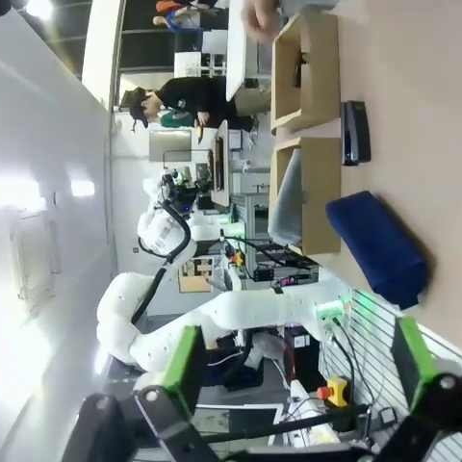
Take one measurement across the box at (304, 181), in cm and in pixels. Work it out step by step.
Real size ≈ 23.3 cm
Edge pixels: (304, 254), (305, 138)
Size in pixels = √((305 - 304)² + (254 - 138)²) = 116 px
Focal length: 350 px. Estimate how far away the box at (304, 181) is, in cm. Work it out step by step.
Depth = focal length × real size / size in pixels = 350 × 23.3 / 116 = 70.3 cm
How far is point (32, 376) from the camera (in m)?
2.178
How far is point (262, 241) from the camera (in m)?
2.594
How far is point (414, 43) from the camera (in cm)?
42.1
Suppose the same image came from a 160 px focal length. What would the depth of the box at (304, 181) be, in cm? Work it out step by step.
Depth = focal length × real size / size in pixels = 160 × 23.3 / 116 = 32.1 cm
